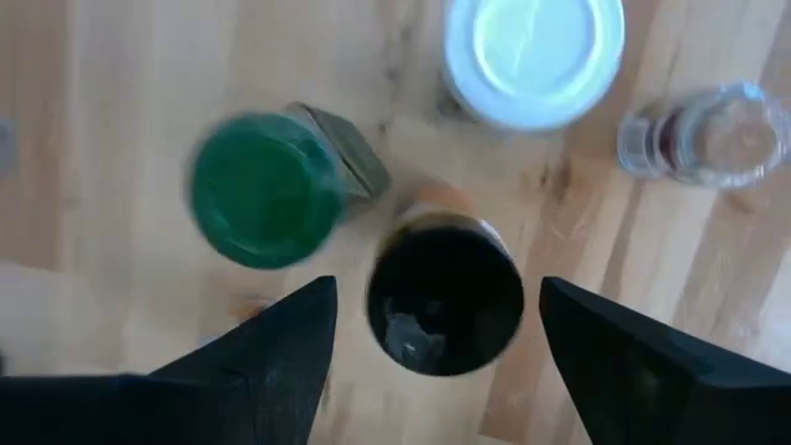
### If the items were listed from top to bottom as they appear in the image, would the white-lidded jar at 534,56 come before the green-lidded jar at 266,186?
Yes

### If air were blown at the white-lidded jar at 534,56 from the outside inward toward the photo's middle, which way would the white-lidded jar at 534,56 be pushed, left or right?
Left

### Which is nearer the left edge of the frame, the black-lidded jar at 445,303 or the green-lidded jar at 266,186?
The green-lidded jar

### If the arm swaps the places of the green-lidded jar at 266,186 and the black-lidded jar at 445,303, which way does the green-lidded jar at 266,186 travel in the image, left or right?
Right

